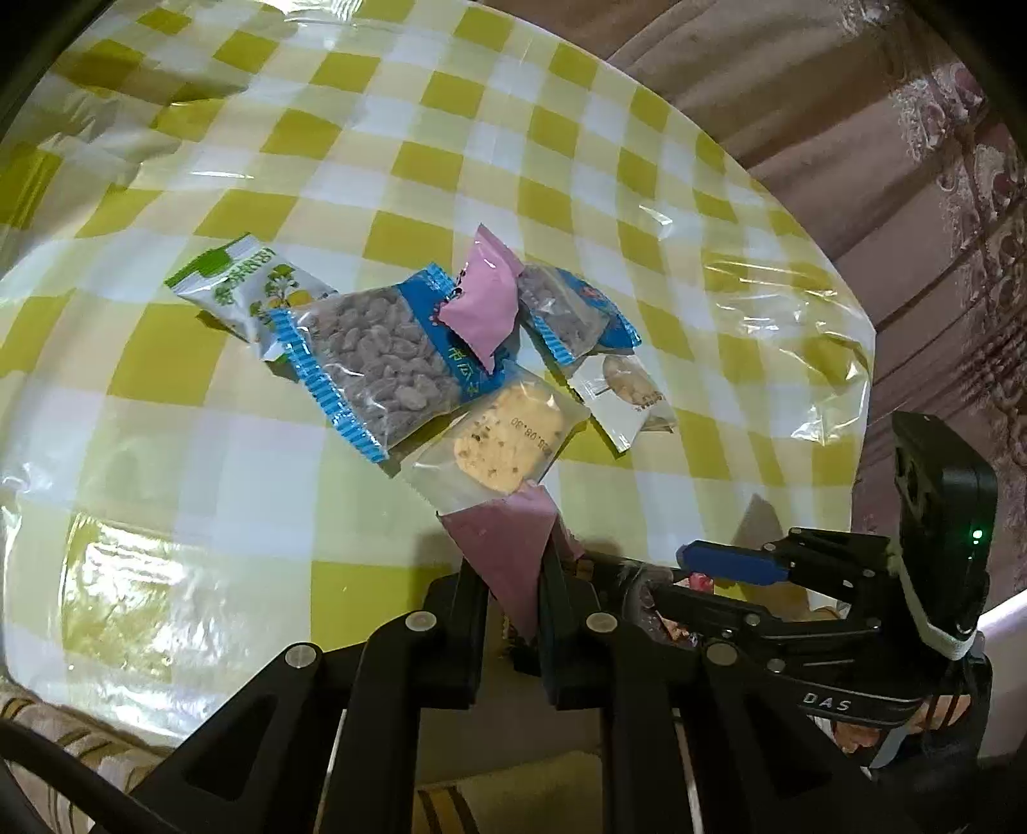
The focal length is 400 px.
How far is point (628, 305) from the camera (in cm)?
30.3
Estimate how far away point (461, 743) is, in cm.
11.9
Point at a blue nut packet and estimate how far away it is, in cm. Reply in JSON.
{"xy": [379, 360], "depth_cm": 15.5}
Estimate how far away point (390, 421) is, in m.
0.15
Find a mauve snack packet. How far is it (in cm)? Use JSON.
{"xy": [508, 546], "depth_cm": 10.2}
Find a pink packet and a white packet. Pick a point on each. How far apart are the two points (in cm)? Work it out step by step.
Pink packet: pixel (485, 302), depth ≈ 18.1 cm
White packet: pixel (626, 392), depth ≈ 23.2 cm
Gap across the image ≈ 9.1 cm
Depth gap = 23.2 − 18.1 = 5.1 cm
Straight-line distance = √(gap across the image² + depth gap²) = √(9.1² + 5.1²) = 10.4 cm
